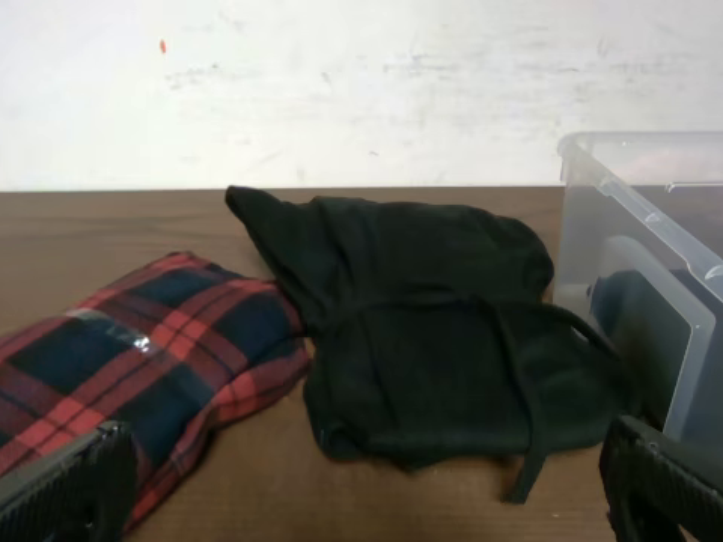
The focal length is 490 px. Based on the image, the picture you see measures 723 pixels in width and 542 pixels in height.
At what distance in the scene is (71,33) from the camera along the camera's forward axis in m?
0.516

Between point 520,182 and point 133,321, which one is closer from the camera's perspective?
point 133,321

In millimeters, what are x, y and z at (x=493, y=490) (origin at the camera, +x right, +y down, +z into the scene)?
(71, 118, 262)

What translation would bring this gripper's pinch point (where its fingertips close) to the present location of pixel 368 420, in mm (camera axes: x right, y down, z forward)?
(4, 38, 140)

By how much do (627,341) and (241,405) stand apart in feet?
0.786

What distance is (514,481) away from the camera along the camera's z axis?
0.266 meters

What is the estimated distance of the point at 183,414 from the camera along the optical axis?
10.13 inches

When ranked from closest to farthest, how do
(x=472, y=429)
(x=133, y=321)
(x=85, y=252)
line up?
1. (x=472, y=429)
2. (x=133, y=321)
3. (x=85, y=252)

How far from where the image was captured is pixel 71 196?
23.18 inches

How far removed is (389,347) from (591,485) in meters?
0.133

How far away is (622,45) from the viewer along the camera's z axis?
52.7 centimetres

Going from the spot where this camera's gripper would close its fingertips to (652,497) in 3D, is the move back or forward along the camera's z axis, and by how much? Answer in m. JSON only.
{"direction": "back", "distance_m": 0.021}

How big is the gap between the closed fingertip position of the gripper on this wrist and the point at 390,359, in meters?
0.173

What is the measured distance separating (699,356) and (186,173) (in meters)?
0.548

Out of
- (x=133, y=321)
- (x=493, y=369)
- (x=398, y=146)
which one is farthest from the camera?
(x=398, y=146)

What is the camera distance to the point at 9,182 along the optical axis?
0.602 m

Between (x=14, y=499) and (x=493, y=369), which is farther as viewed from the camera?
(x=493, y=369)

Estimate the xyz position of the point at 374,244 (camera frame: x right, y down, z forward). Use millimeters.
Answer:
(9, -19, 358)

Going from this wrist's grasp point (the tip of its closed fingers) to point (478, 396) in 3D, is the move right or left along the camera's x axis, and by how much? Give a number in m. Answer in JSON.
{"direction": "right", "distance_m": 0.062}

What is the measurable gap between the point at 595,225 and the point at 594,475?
0.156m

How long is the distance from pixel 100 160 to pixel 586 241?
0.546m

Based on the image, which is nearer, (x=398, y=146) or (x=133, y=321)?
(x=133, y=321)

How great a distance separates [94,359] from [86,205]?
1.213 feet

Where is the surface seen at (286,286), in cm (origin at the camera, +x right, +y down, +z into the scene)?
(-5.1, 1.1, 33.2)

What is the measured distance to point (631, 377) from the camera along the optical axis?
28.6 centimetres

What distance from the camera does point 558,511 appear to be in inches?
9.92

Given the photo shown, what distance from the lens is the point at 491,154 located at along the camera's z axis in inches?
23.12
